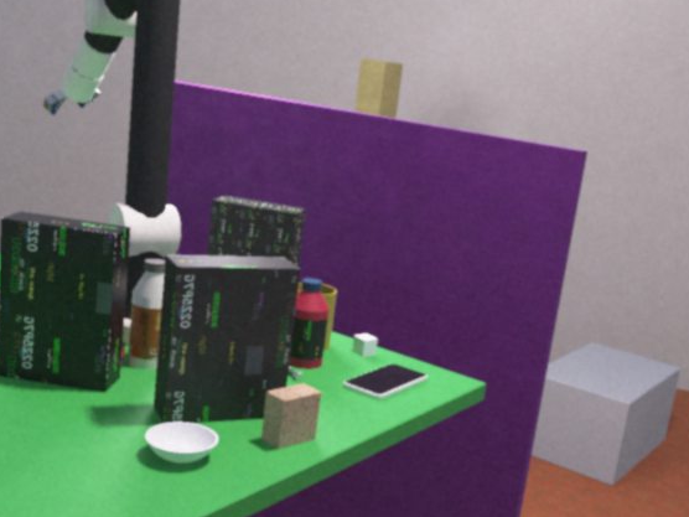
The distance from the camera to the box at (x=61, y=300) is 1.2 m.
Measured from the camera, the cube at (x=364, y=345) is 1.5 m away.
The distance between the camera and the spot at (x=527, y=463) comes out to 1.7 m.
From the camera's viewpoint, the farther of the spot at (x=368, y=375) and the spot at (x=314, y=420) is the spot at (x=368, y=375).
